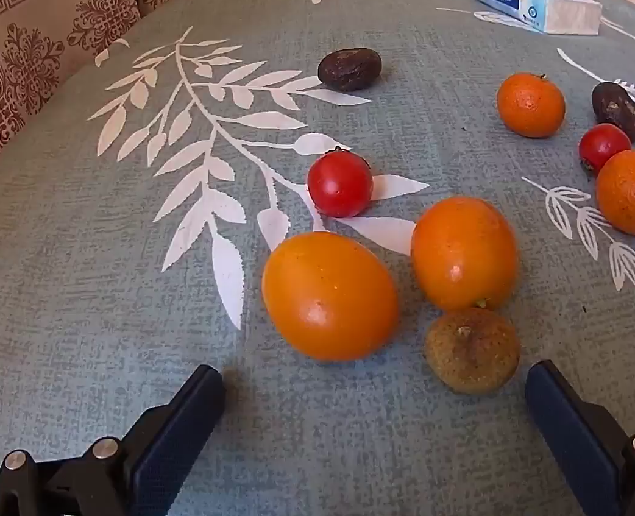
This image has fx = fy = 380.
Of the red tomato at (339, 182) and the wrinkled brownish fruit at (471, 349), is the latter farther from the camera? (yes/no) No.
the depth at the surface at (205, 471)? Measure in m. Estimated at 0.098 metres.
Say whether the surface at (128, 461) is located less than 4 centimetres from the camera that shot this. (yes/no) No.
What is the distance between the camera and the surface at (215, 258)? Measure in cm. Maybe 15.0 centimetres.
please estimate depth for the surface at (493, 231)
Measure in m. Around 0.107 metres.
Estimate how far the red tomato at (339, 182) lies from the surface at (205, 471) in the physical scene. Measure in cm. The distance is about 11.2 centimetres.
